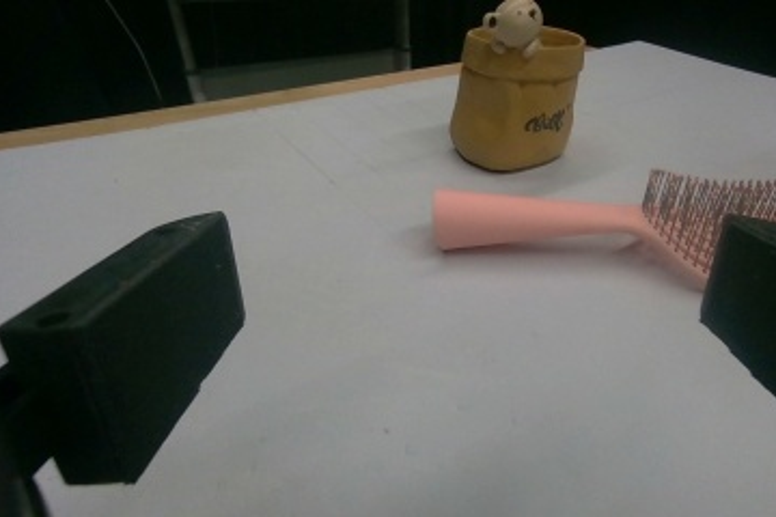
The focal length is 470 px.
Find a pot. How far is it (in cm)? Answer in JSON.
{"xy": [518, 102], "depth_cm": 28.3}
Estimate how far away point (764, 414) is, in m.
0.17
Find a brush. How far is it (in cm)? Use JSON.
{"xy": [552, 218], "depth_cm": 23.1}
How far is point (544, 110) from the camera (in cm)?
29.2
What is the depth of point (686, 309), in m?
0.21
